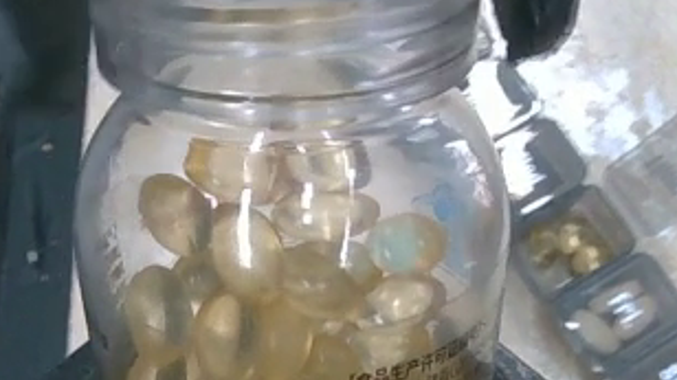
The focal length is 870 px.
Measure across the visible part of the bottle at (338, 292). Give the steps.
True span ≈ 4.8 cm
Edges: (82, 292), (502, 292)
Span in pixels = 502 - 82 = 420 px
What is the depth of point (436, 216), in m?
0.087
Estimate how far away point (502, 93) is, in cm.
32.6
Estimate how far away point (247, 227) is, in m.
0.083
